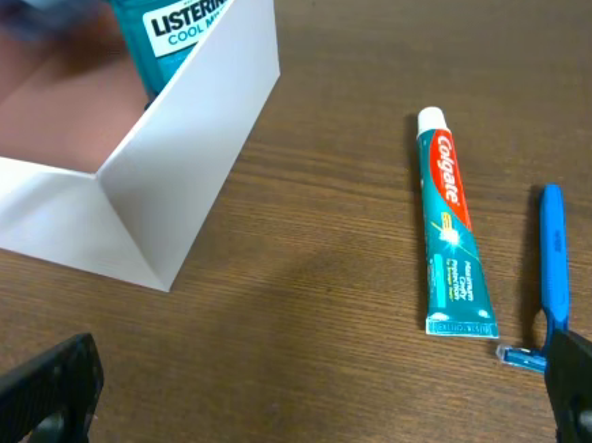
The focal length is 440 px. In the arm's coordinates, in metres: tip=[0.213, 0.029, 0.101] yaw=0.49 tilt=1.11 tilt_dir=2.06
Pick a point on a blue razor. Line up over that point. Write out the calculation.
Blue razor: pixel (525, 359)
Spot straight below the gripper: below the picture
Offset right in the picture ~ 0.094 m
Offset up in the picture ~ 0.034 m
Picture right, in the arm's axes = (cos(yaw), sin(yaw)) = (cos(0.49), sin(0.49)) = (0.882, 0.471)
Picture up, in the arm's axes = (-sin(yaw), cos(yaw)) = (-0.471, 0.882)
Move = offset right * picture right + offset up * picture up = 0.094 * (0.882, 0.471) + 0.034 * (-0.471, 0.882) = (0.067, 0.074) m
New position = tip + move = (0.213, 0.029) + (0.067, 0.074) = (0.280, 0.103) m
Length of the move = sqrt(0.067**2 + 0.074**2) = 0.100 m
Lined up to begin with (within 0.02 m)? 0.100 >= 0.02, so no
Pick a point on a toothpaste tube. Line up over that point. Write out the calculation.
Toothpaste tube: pixel (459, 302)
Spot straight below the gripper: below the picture
Offset right in the picture ~ 0.069 m
Offset up in the picture ~ 0.061 m
Picture right, in the arm's axes = (cos(yaw), sin(yaw)) = (cos(0.49), sin(0.49)) = (0.882, 0.471)
Picture up, in the arm's axes = (-sin(yaw), cos(yaw)) = (-0.471, 0.882)
Move = offset right * picture right + offset up * picture up = 0.069 * (0.882, 0.471) + 0.061 * (-0.471, 0.882) = (0.032, 0.086) m
New position = tip + move = (0.213, 0.029) + (0.032, 0.086) = (0.245, 0.115) m
Length of the move = sqrt(0.032**2 + 0.086**2) = 0.092 m
Lined up to begin with (within 0.02 m)? 0.092 >= 0.02, so no
